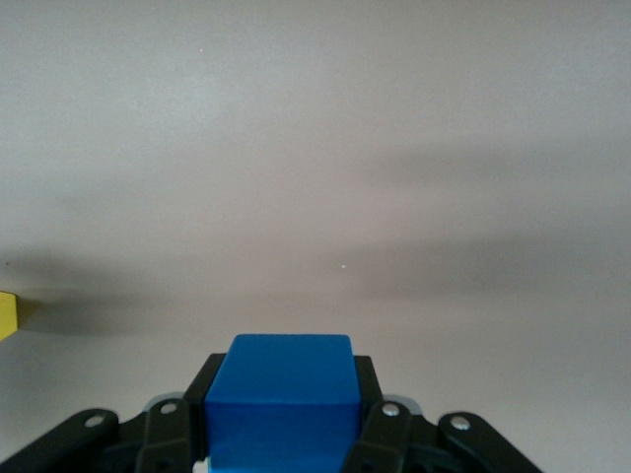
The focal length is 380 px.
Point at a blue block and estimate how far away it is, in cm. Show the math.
Location: (283, 399)
Edges: (205, 404), (360, 404)
Apparent size = 360 - 205 = 155 px
Actual size ~ 4.8 cm
Depth = focal length * actual size / apparent size = 380 * 4.8 / 155 = 11.8 cm
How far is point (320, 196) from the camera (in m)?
0.382
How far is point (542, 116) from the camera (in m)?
0.344
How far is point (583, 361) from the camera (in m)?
0.414
